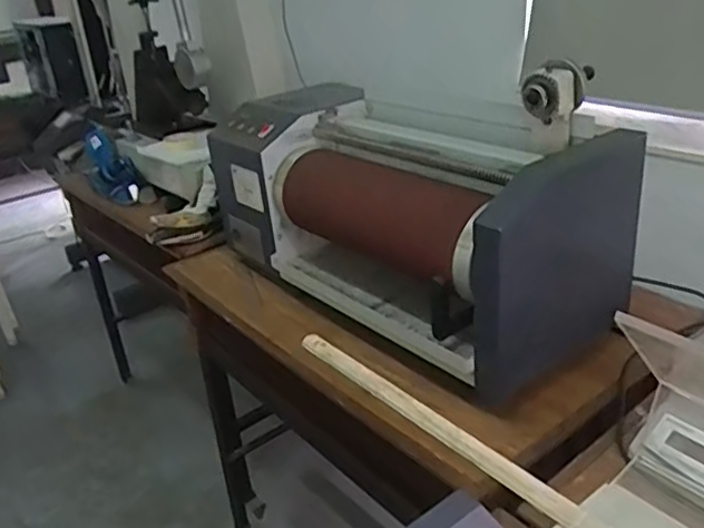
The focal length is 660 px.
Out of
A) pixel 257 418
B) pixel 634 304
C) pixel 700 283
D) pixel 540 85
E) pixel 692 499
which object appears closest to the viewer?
pixel 692 499

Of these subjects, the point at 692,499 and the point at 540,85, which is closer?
the point at 692,499

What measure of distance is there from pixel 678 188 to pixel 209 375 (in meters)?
1.196

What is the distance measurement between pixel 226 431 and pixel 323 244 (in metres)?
0.689

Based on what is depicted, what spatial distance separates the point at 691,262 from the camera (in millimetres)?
1534

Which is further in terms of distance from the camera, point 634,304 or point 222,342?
point 222,342

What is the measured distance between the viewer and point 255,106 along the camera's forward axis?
1.368 m

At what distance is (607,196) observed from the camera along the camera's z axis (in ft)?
2.986

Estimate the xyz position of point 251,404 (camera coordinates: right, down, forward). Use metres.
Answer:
(-0.264, 0.369, 1.736)

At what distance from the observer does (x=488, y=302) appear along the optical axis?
836mm

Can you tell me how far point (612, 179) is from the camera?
903mm

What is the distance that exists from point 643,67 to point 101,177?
1.521 meters

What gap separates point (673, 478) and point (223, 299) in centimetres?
82.3

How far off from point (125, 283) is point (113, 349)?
25.7cm

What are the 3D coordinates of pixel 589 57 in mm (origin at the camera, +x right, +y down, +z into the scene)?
(573, -497, 1595)

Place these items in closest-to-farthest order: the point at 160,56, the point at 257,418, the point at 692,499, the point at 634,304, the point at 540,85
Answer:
the point at 692,499, the point at 540,85, the point at 634,304, the point at 257,418, the point at 160,56

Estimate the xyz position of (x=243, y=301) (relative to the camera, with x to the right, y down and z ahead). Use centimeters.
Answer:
(-20.1, 6.9, 122.6)

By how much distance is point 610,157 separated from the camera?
0.892m

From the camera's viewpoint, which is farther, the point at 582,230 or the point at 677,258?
the point at 677,258

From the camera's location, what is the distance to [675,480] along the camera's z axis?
74.4 centimetres

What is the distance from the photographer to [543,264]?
2.855 feet

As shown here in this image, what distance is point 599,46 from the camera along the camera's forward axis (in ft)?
5.129

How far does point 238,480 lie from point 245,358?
1.148ft
